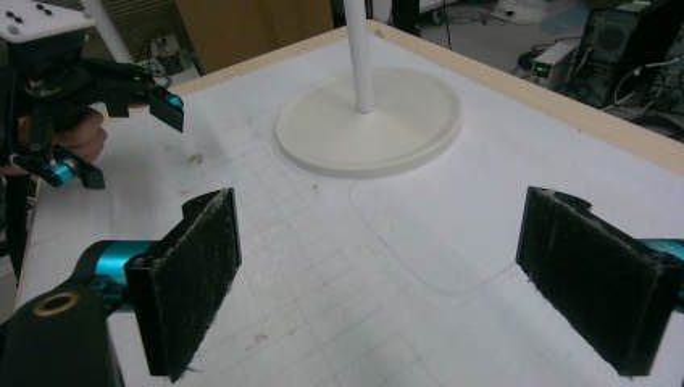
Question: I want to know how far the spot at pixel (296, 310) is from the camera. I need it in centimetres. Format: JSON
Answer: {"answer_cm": 24.2}

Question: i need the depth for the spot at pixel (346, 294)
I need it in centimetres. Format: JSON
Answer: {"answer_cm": 24.5}

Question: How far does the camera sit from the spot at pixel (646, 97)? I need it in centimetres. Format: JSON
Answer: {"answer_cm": 132.8}

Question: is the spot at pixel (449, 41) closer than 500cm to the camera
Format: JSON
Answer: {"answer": true}

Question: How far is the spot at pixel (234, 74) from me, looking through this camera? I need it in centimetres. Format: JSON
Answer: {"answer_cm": 58.5}

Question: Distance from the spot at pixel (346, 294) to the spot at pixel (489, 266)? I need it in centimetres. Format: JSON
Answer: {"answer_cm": 10.2}

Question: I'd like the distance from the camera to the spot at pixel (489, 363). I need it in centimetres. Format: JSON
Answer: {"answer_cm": 20.0}

